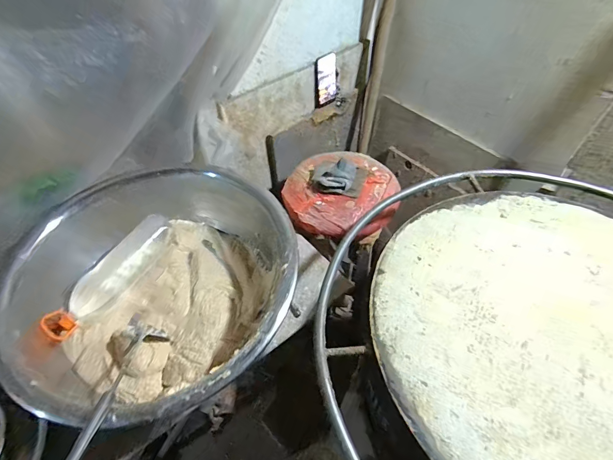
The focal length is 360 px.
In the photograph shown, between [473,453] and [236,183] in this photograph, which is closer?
[473,453]

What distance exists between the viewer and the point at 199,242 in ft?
3.149

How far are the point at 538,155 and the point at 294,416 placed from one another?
1095 mm

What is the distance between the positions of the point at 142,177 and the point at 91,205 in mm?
138

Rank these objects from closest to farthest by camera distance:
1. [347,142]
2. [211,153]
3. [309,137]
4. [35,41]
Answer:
1. [35,41]
2. [211,153]
3. [309,137]
4. [347,142]

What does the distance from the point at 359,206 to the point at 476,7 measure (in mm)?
637

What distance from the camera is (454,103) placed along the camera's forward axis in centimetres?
115.2

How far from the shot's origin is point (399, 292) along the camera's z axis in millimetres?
645

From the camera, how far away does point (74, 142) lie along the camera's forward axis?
2.778 ft

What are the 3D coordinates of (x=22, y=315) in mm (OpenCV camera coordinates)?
(-587, 175, 709)

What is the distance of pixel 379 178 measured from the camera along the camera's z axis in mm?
1022

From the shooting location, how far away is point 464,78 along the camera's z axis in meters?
1.107

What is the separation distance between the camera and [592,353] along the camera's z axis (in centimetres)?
58.0

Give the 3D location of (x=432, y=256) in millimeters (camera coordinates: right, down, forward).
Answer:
(238, 50, 698)

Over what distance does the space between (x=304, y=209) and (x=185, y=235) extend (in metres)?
0.329

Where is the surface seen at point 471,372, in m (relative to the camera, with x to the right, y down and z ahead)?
(0.246, 0.214, 0.555)

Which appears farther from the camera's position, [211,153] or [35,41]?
[211,153]

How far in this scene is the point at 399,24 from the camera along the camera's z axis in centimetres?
115.5

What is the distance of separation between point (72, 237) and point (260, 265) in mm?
453

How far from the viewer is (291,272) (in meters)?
0.701

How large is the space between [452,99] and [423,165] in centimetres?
23.6

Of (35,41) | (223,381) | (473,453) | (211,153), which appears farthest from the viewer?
(211,153)

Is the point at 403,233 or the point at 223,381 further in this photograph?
the point at 403,233
